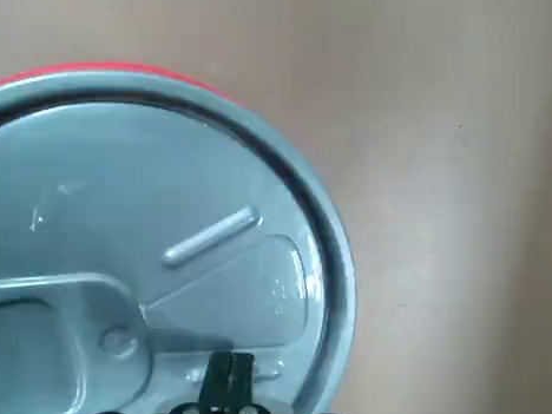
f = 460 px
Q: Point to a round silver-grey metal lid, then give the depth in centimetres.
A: x=103, y=295, 15.1 cm
